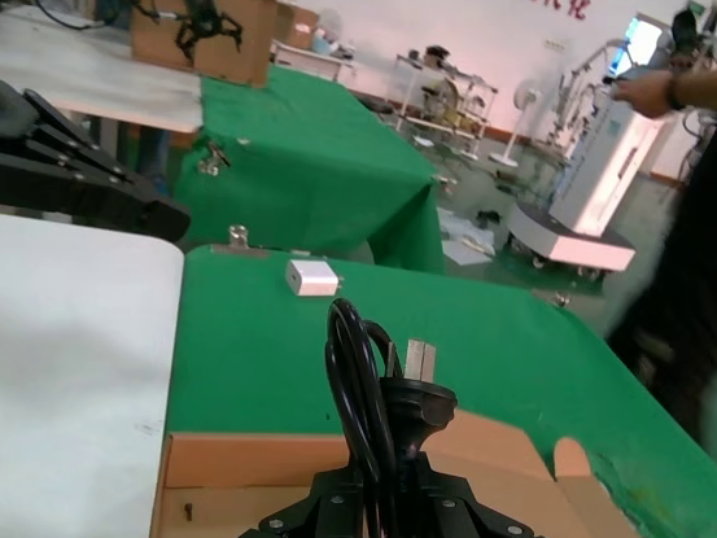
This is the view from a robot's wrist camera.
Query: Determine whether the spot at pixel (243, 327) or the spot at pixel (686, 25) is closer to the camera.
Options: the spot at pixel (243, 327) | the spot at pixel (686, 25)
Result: the spot at pixel (243, 327)
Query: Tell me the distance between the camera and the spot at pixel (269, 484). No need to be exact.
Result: 0.4 m
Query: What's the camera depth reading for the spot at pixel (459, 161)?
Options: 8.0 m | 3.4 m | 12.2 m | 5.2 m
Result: 5.2 m
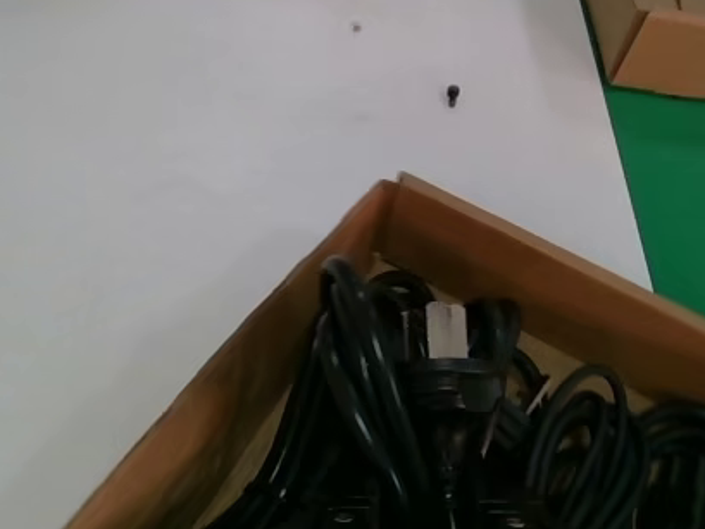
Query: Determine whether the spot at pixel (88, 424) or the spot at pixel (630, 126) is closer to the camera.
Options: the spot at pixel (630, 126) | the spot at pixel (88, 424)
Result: the spot at pixel (88, 424)
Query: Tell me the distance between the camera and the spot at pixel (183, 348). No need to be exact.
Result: 0.3 m
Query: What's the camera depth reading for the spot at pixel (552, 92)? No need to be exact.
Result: 0.4 m
